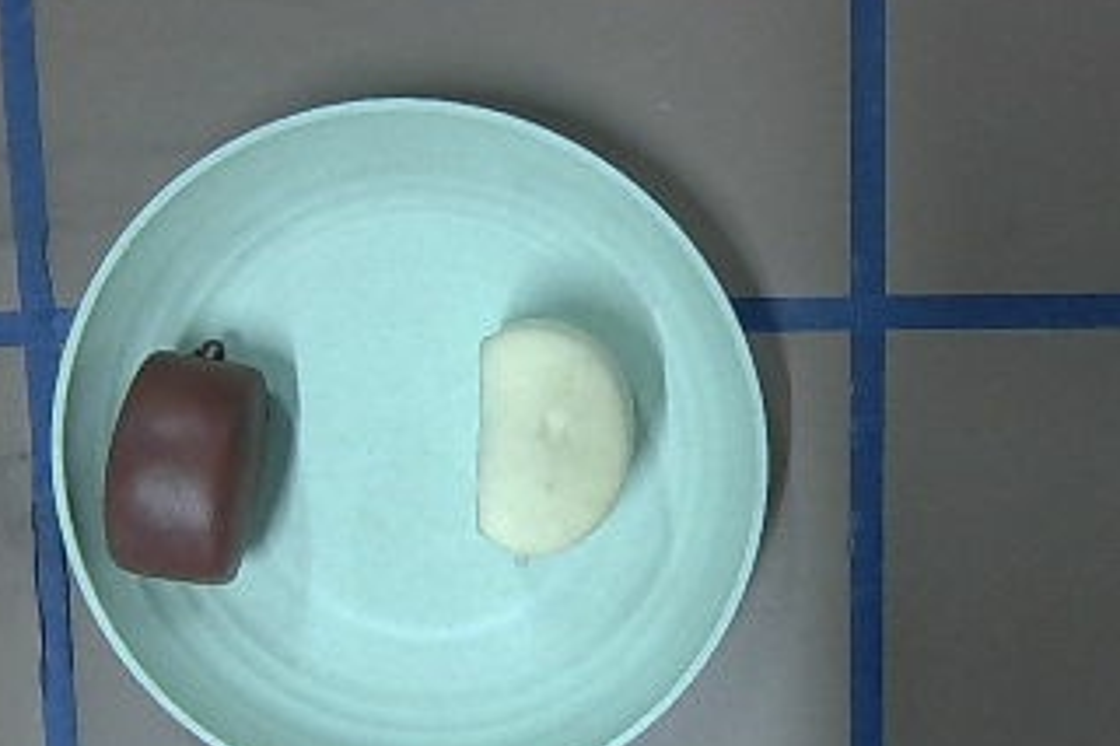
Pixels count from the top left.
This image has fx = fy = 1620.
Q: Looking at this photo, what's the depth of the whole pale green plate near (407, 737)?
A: Roughly 0.48 meters from the viewpoint.
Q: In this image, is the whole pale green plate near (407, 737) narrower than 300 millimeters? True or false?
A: True
